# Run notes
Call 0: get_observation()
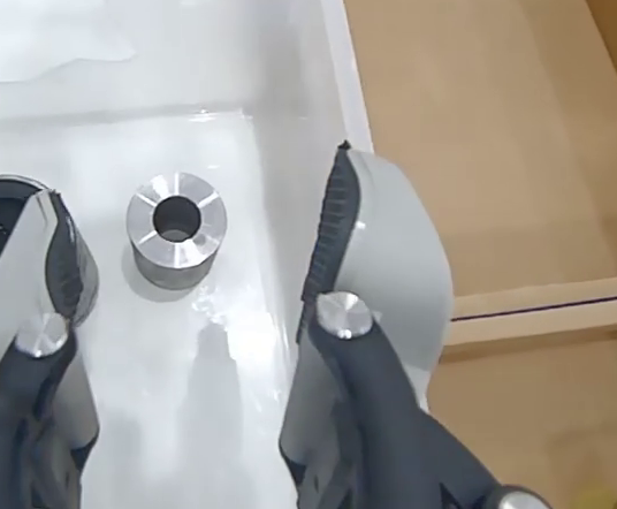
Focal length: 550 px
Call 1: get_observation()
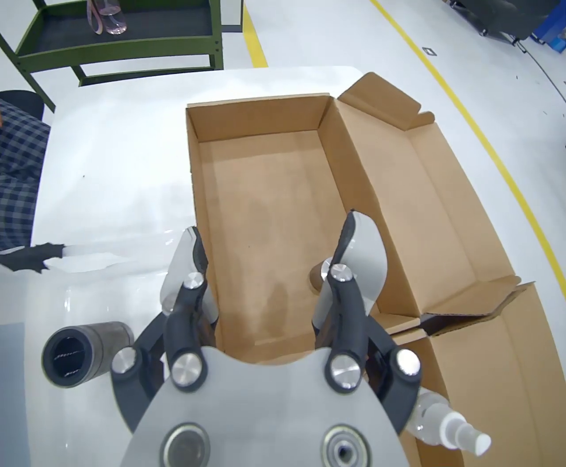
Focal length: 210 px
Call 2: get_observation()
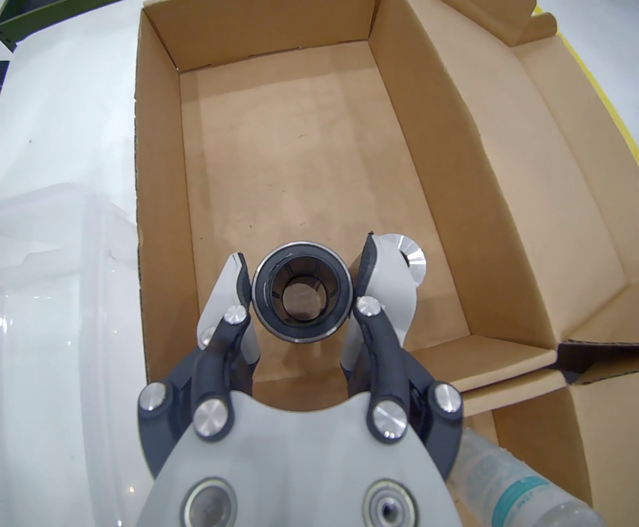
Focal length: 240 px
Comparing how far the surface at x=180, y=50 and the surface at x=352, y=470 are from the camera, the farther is the surface at x=180, y=50.
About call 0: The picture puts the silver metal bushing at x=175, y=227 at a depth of twenty-two centimetres.
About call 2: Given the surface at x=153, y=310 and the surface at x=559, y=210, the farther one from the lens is the surface at x=559, y=210.
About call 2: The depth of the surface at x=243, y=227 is twenty centimetres.
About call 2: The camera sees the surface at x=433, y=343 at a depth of eighteen centimetres.
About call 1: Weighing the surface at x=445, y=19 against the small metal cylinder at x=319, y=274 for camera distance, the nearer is the small metal cylinder at x=319, y=274.
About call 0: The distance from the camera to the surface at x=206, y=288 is twenty-five centimetres.
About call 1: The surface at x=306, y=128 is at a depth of thirty-six centimetres.
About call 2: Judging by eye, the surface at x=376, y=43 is twenty-three centimetres from the camera.
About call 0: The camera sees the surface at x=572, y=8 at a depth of thirty-four centimetres.
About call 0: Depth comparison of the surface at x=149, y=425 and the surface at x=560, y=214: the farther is the surface at x=560, y=214.
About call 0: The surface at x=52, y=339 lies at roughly eight centimetres from the camera.
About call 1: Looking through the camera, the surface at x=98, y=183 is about thirty-one centimetres away.
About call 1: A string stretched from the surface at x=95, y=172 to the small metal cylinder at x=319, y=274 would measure thirty-six centimetres.
